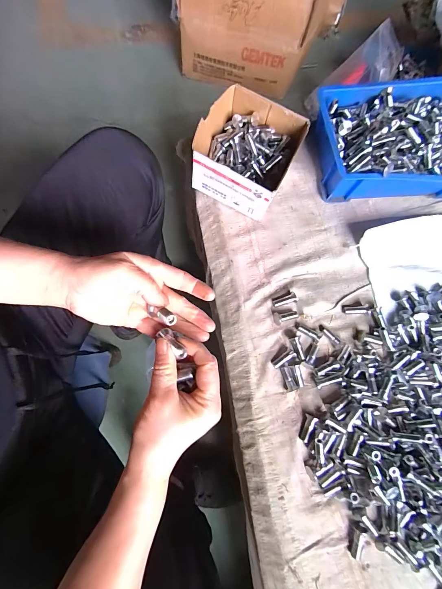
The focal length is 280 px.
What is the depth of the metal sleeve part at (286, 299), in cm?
43.0
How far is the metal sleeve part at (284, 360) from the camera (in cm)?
40.3
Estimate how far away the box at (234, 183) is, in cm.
44.3
